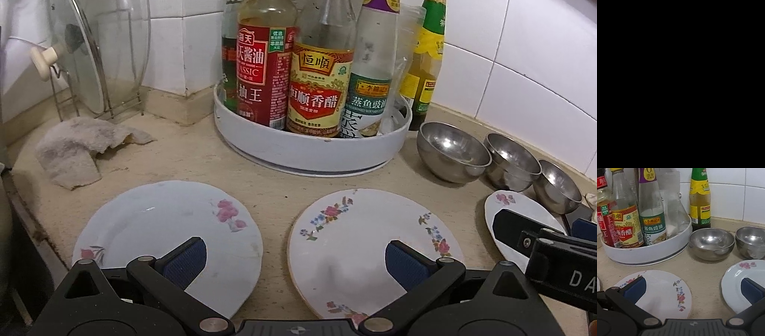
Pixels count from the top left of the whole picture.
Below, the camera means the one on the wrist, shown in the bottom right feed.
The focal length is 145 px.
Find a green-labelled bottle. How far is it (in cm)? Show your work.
Location: (699, 191)
Opposite edges: (689, 191), (710, 191)
Span in pixels = 710 − 689 = 21 px
Physical span ≈ 6.4 cm
Distance from the camera = focal length × physical span / span in pixels = 145 × 6.4 / 21 = 44.2 cm
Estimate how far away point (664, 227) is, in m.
0.35
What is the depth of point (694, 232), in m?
0.39
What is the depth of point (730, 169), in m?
0.41
